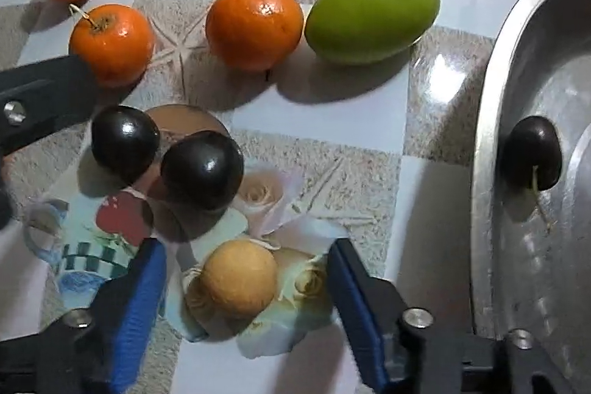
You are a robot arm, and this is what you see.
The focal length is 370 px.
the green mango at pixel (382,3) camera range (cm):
11.5
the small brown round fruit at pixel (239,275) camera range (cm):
11.2
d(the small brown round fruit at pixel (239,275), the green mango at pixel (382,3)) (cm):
10.2
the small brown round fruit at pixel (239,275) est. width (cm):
2.5
